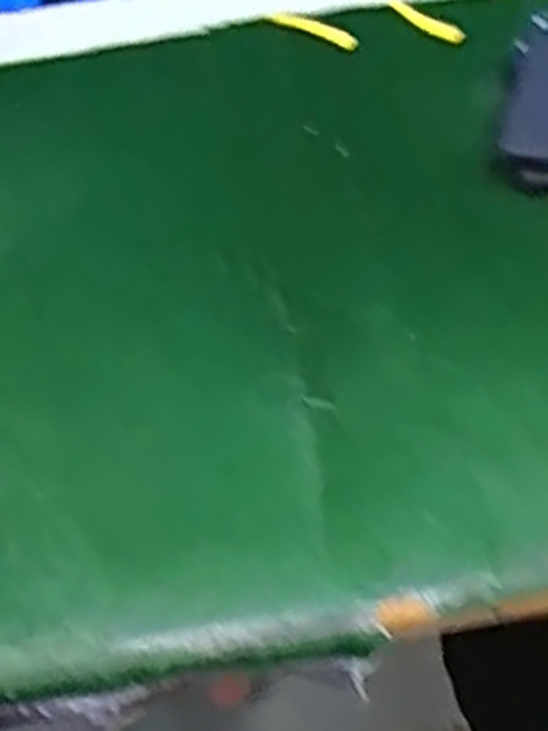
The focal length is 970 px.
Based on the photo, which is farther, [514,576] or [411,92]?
[411,92]

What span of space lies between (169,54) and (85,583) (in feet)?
0.889

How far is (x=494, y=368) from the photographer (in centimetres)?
34.5

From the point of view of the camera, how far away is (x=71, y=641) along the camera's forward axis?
27.8 cm

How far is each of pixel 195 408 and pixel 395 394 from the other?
0.069 meters

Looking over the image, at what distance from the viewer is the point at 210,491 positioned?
1.023 ft

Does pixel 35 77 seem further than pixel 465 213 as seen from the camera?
Yes

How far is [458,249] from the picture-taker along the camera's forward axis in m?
0.375

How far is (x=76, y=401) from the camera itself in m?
0.339

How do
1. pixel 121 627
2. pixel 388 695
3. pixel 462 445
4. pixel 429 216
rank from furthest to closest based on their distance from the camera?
pixel 388 695 → pixel 429 216 → pixel 462 445 → pixel 121 627

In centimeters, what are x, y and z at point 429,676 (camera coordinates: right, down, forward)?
(14.3, 28.8, 89.8)

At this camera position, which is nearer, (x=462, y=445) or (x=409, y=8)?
(x=462, y=445)

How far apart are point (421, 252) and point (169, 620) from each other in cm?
17.1

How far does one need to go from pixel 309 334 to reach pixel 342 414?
0.034m

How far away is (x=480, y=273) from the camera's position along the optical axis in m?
0.369

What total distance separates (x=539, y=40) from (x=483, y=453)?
0.210m

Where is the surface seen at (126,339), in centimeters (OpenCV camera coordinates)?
(-5.5, -1.0, 35.6)

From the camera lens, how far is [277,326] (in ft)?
1.142

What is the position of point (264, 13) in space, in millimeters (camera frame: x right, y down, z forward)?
(-5, -170, 471)

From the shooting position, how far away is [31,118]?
43.0 cm

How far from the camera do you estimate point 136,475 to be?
1.048ft

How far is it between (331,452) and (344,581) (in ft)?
0.150

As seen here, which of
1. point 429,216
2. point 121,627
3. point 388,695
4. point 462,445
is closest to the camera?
point 121,627
